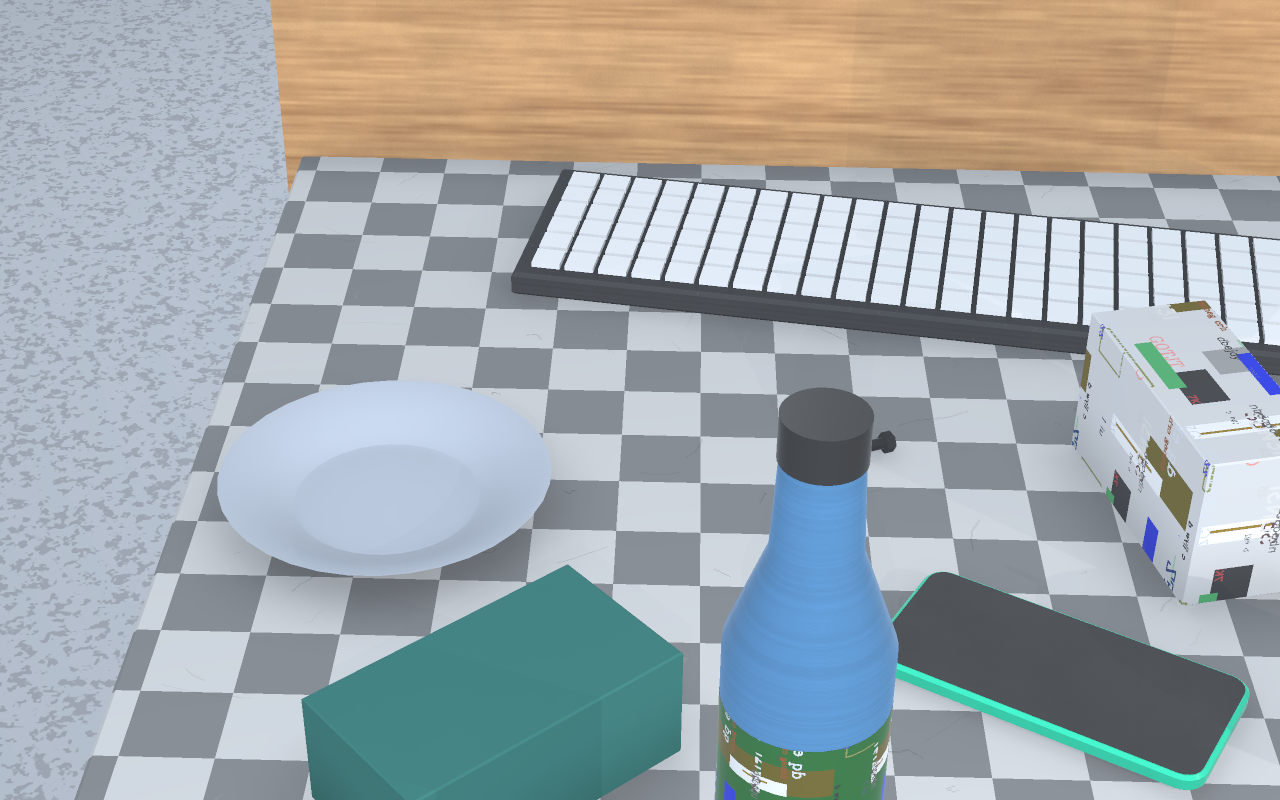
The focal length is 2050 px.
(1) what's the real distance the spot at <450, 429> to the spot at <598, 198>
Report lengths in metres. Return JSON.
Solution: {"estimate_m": 0.240}
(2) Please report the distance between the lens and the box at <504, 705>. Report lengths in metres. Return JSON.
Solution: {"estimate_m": 0.790}
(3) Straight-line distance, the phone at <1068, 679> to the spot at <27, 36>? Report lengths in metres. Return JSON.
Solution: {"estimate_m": 2.623}
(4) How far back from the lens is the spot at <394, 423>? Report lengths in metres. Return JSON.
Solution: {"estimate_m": 1.027}
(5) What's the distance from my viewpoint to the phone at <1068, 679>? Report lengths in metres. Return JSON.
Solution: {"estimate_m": 0.874}
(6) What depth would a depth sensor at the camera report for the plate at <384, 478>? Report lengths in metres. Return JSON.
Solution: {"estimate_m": 0.997}
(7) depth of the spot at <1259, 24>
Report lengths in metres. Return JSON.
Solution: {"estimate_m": 1.221}
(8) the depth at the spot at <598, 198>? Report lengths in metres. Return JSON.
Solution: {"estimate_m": 1.209}
